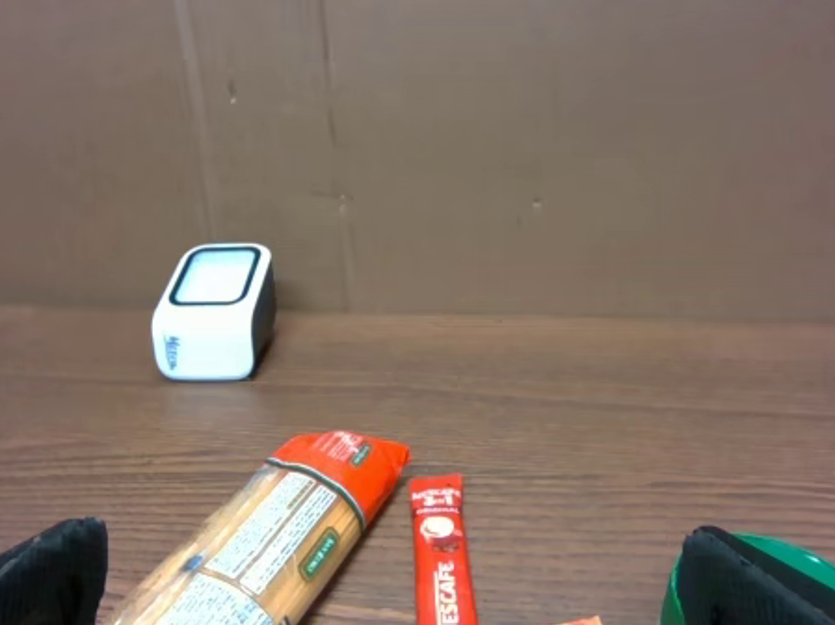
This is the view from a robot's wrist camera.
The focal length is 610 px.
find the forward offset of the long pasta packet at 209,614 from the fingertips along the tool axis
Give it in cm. 11.5 cm
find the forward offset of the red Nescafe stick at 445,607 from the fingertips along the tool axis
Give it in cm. 13.9 cm
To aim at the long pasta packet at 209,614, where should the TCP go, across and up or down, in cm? Left by 8.1 cm; down by 15.0 cm
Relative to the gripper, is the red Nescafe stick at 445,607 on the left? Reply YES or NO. NO
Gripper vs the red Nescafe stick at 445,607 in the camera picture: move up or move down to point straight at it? Down
